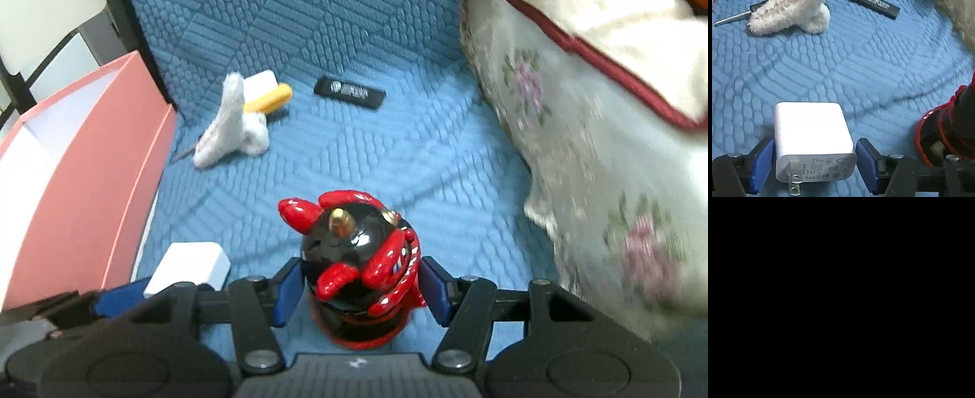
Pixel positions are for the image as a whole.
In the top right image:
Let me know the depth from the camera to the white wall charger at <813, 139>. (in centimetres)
The camera is 14.5 centimetres from the white wall charger at <813, 139>.
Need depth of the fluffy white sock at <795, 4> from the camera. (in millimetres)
The fluffy white sock at <795, 4> sits about 258 millimetres away.
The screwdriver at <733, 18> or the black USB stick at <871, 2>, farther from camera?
Probably the black USB stick.
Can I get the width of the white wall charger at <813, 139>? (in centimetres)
4.4 centimetres, roughly.
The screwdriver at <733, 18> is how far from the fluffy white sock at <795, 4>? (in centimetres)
Around 7.5 centimetres.
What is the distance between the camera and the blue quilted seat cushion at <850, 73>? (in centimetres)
Approximately 26.2 centimetres.
